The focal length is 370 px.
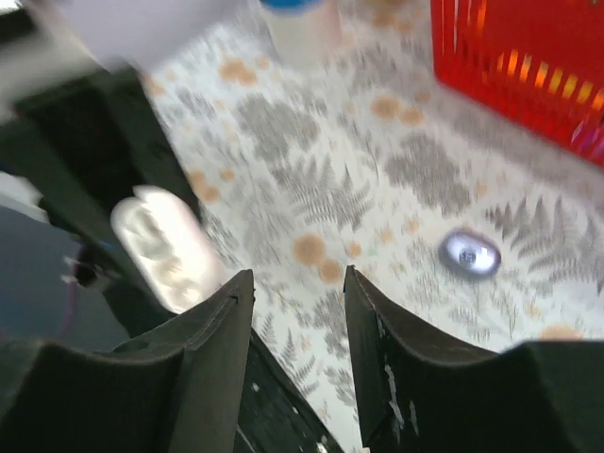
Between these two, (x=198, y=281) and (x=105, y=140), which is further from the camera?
(x=105, y=140)

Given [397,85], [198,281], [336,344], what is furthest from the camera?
[397,85]

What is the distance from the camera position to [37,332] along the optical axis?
1.685 feet

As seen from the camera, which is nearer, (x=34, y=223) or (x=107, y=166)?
(x=107, y=166)

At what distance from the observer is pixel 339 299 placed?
44.0 centimetres

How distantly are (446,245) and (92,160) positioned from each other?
364mm

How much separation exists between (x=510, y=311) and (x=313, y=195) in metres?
0.269

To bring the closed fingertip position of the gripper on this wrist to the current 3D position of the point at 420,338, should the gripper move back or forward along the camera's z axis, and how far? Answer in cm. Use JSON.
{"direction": "back", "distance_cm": 6.9}

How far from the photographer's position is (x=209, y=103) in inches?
24.16

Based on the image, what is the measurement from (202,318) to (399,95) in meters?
0.521

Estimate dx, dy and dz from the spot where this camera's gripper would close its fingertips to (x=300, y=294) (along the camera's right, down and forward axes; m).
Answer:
(-0.001, 0.059, 0.303)

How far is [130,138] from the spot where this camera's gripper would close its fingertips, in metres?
0.118

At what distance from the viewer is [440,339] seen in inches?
3.12

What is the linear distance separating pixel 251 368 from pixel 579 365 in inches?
17.21

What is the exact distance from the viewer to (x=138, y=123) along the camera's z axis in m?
0.191

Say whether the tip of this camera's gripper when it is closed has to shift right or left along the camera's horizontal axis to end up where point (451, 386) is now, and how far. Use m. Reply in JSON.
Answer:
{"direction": "right", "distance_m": 0.020}

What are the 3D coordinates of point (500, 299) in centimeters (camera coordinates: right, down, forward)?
(21.6, 7.5, 40.2)

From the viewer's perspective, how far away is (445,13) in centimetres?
41.4

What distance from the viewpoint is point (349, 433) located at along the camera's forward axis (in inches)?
15.09

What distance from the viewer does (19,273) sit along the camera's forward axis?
562 mm

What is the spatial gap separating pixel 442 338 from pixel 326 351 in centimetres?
35.9

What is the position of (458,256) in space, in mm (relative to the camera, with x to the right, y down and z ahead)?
(170, 28, 404)

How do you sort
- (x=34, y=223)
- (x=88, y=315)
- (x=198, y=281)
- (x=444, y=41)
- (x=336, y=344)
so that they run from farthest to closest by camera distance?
1. (x=34, y=223)
2. (x=88, y=315)
3. (x=444, y=41)
4. (x=336, y=344)
5. (x=198, y=281)

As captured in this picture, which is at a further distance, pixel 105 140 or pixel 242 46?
pixel 242 46

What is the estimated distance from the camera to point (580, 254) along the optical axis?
40.2cm

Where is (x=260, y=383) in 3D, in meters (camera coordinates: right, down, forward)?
(-0.048, 0.176, 0.425)

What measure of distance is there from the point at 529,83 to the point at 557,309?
247 millimetres
